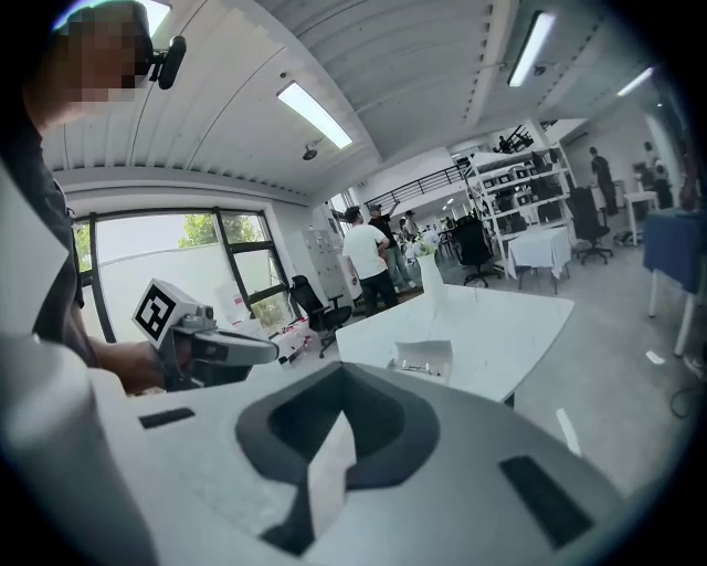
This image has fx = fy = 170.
closer: the point at <388, 156> or the point at <231, 175>: point at <231, 175>
the point at <388, 156> to the point at <231, 175> dist (feet): 9.0
camera proximity the point at <340, 184> vs the point at <293, 337>: point at <293, 337>
the point at <272, 227> range from camera (feet): 9.3
the point at <496, 270> distance from lens (feet): 7.7
sensor-to-point at <478, 169> distance (feet): 6.6
